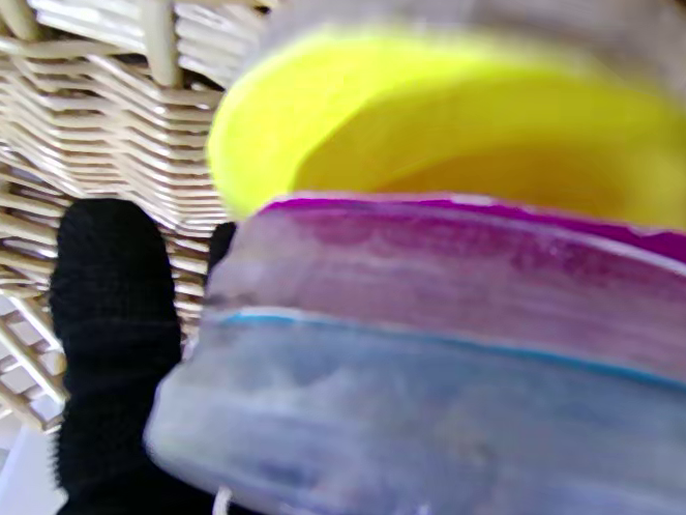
Prompt: Which is the far one, the spot at pixel [531, 57] or the spot at pixel [107, 9]?
Response: The spot at pixel [107, 9].

Prompt: Tell me how far into the scene the spot at pixel [41, 47] sits, measured from the camera. (Unit: m) A rough figure will do.
Response: 0.11 meters.

Prompt: which one is more distant the spot at pixel [426, 112] or the spot at pixel [138, 15]
Response: The spot at pixel [138, 15].

Prompt: Camera distance of the spot at pixel [120, 389] in m? A rough figure will do.
Response: 0.09 meters.

Prompt: Taking depth into account, what's the distance between the spot at pixel [426, 112] and the spot at pixel [120, 389] in m? A rough figure will do.
Response: 0.06 meters.

